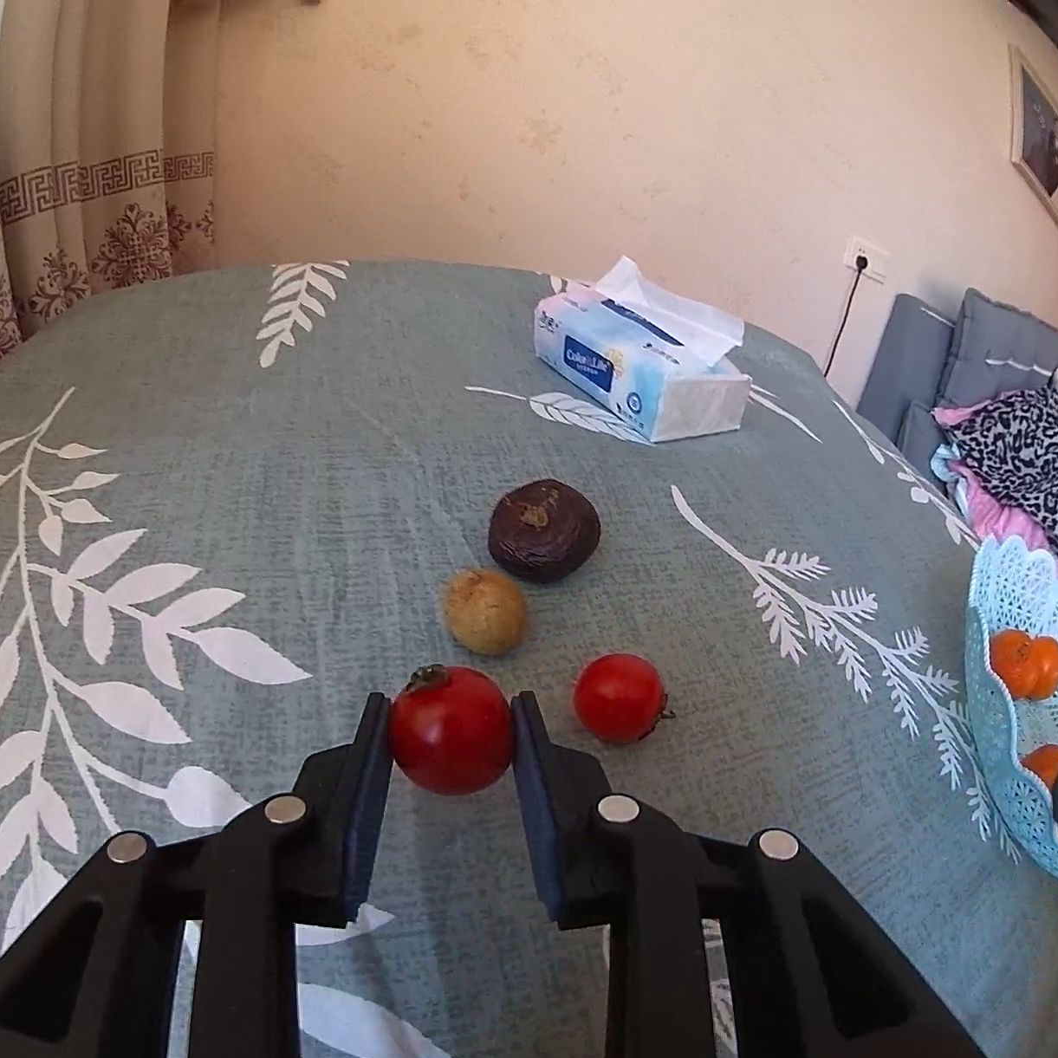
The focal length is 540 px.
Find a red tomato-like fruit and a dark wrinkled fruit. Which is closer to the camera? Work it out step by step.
Red tomato-like fruit: pixel (449, 721), depth ≈ 10.8 cm
Dark wrinkled fruit: pixel (545, 529), depth ≈ 19.3 cm
Depths: 10.8 < 19.3
Closer: red tomato-like fruit
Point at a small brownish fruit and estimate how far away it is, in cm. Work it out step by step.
Pixel: (483, 604)
Edge pixels: (484, 569), (484, 654)
Span in pixels = 654 − 569 = 85 px
True span ≈ 2.7 cm
Depth = focal length × true span ÷ span in pixels = 540 × 2.7 ÷ 85 = 17.2 cm
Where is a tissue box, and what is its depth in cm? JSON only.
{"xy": [632, 366], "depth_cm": 27.0}
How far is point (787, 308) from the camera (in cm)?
101.8
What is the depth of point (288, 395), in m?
0.277
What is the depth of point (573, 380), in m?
0.324
